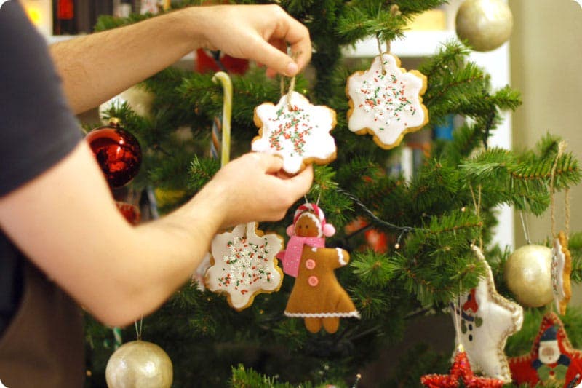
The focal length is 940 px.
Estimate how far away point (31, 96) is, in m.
0.683
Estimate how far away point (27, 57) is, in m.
0.690
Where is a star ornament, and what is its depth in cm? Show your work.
Position in the image: (486, 325)
Endpoints: (477, 247), (492, 376)
Apparent span = sqrt((492 - 477)^2 + (376 - 247)^2) = 130 px
True span ≈ 13.7 cm
Depth = focal length * true span / apparent span = 940 * 13.7 / 130 = 99.1 cm
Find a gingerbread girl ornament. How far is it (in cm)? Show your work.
Position in the image: (315, 273)
Endpoints: (303, 204), (325, 330)
Apparent span = sqrt((325 - 303)^2 + (330 - 204)^2) = 128 px
True span ≈ 13.1 cm
Depth = focal length * true span / apparent span = 940 * 13.1 / 128 = 96.2 cm
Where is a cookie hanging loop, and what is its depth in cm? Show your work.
Position in the image: (551, 185)
Endpoints: (551, 236), (560, 140)
Apparent span = sqrt((560 - 551)^2 + (236 - 140)^2) = 96 px
True span ≈ 10.1 cm
Depth = focal length * true span / apparent span = 940 * 10.1 / 96 = 98.9 cm
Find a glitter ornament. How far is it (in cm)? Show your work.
Position in the image: (460, 375)
Endpoints: (423, 375), (503, 382)
Apparent span = sqrt((503 - 423)^2 + (382 - 375)^2) = 80 px
True span ≈ 8.3 cm
Depth = focal length * true span / apparent span = 940 * 8.3 / 80 = 97.5 cm
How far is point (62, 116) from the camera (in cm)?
69.2
